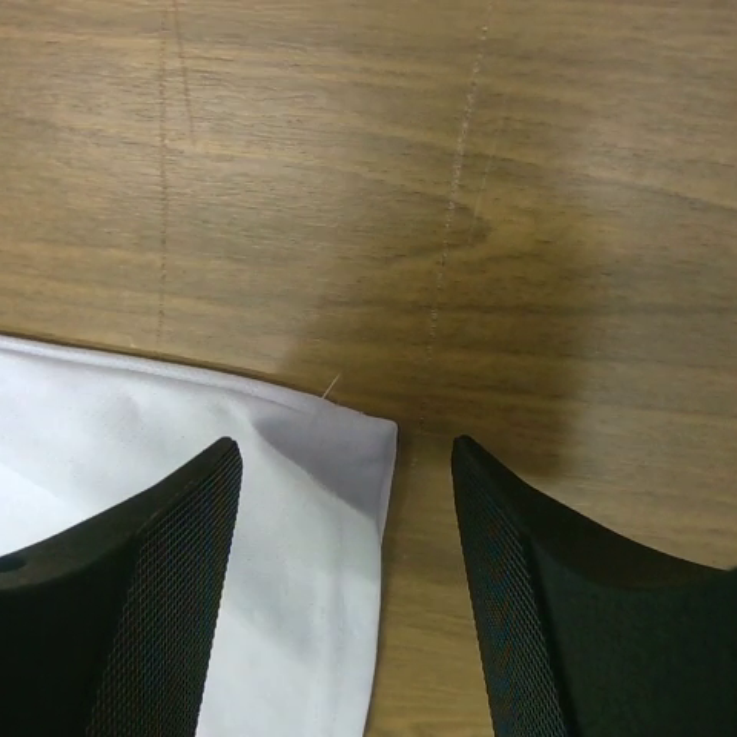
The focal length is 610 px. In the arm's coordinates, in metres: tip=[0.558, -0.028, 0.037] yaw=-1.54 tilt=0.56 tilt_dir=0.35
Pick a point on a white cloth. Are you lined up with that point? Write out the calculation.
White cloth: at (5, 438)
Going straight down, the gripper lands at: (353, 432)
Offset right in the image ≈ -0.111 m
Offset up in the image ≈ -0.012 m
Image right, in the arm's axes = (cos(yaw), sin(yaw)) = (cos(-1.54), sin(-1.54)) = (0.031, -1.000)
Image up, in the arm's axes = (-sin(yaw), cos(yaw)) = (1.000, 0.031)
Move = offset right × image right + offset up × image up = -0.111 × (0.031, -1.000) + (-0.012) × (1.000, 0.031) = (-0.015, 0.111) m
Target = tip + move = (0.558, -0.028) + (-0.015, 0.111) = (0.543, 0.083) m
Length of the move = √((-0.015)² + 0.111²) = 0.112 m
Lined up (within 0.02 m)? 0.112 ≥ 0.02, so no
